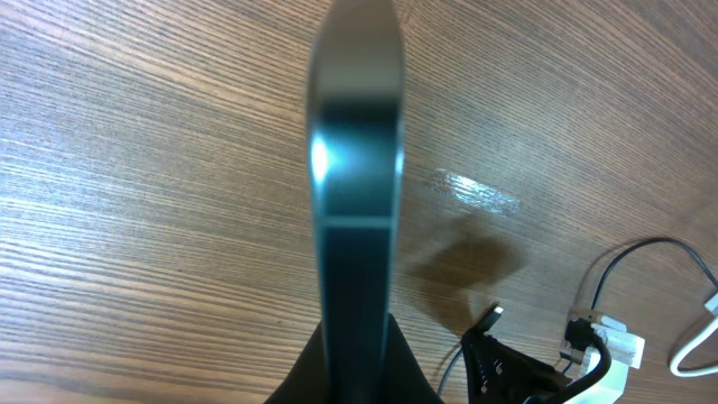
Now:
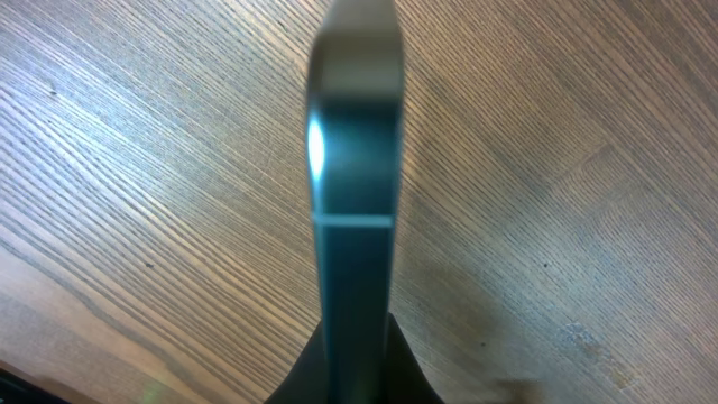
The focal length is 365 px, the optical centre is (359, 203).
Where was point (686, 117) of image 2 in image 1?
out of view
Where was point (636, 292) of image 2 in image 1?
[474, 113]
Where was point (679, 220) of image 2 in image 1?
[476, 18]
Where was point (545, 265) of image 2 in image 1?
hidden
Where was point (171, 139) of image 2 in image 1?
out of view
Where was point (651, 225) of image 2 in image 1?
[451, 34]
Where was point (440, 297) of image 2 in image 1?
[284, 199]
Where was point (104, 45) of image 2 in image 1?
out of view
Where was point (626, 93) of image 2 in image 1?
out of view
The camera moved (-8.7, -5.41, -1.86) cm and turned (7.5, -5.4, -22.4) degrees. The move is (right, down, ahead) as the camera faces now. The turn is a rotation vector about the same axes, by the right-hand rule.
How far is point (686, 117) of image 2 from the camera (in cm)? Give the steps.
In image 1: out of view, so can't triangulate
Depth by eye ≈ 20.7 cm
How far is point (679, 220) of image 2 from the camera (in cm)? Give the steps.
In image 1: (476, 18)
Lens distortion: small
Corrected for the turn = (476, 18) rotated by (-7.5, 5.4, 22.4) degrees = (561, 131)
Shift in x = 561 − 679 = -118 px
Pixels from centre = 561 − 359 = 202 px
Depth = (focal length × move right − pixels from centre × move ahead) ÷ shift = (365 × (-8.7) − 202 × (-1.86)) ÷ (-118) = (-3175.5 − (-375.72)) ÷ (-118) = -2799.78 ÷ (-118) = 23.7 cm
